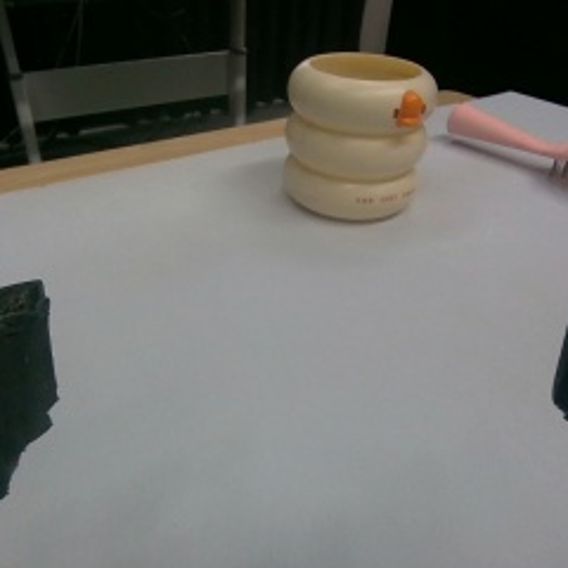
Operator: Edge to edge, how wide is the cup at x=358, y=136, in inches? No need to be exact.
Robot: 4 in
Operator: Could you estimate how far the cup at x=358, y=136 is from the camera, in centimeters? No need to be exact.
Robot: 34 cm
